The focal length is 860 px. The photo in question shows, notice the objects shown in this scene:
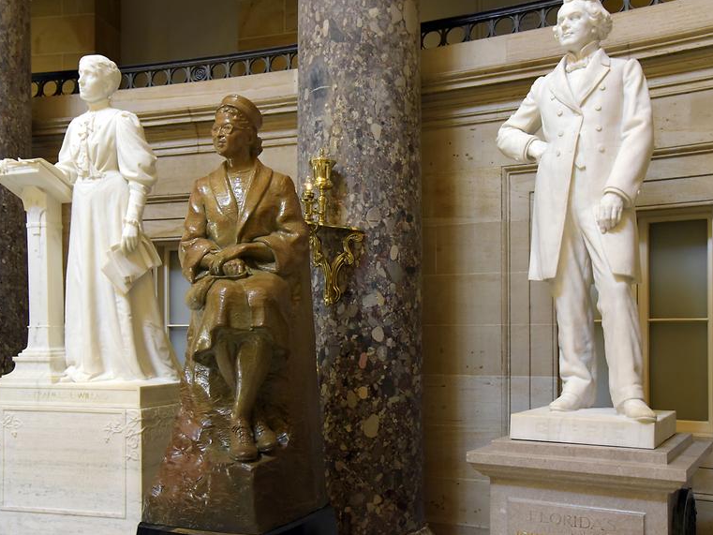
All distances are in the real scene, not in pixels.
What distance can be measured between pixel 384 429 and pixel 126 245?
192 centimetres

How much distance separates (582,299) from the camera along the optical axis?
414cm

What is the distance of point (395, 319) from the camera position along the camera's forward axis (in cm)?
544

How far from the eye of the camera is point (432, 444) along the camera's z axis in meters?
6.21

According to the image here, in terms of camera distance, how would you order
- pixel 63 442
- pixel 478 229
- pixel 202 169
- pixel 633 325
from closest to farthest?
pixel 633 325
pixel 63 442
pixel 478 229
pixel 202 169

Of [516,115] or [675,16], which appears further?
[675,16]

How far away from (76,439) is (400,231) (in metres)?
2.30

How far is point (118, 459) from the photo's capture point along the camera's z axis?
4923 millimetres

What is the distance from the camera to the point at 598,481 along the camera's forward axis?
12.0 ft

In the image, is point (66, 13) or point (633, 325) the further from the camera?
point (66, 13)

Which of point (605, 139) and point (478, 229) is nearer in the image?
point (605, 139)

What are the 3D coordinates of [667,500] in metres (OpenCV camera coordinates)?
(1.31, 0.98, 3.60)

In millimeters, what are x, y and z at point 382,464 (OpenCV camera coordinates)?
(164, 1224, 5382)

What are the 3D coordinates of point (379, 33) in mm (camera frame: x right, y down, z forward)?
(151, -1511, 5570)

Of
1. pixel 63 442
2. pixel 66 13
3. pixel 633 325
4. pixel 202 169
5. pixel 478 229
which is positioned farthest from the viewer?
pixel 66 13

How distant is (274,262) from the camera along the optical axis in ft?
14.3

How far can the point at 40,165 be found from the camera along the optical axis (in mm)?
5318

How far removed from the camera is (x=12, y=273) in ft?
21.8

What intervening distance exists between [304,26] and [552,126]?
7.52 feet

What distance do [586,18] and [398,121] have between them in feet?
5.59

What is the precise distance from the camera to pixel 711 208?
5.48 m

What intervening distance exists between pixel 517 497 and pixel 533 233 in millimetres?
1280

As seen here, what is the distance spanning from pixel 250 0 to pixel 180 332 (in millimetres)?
3756
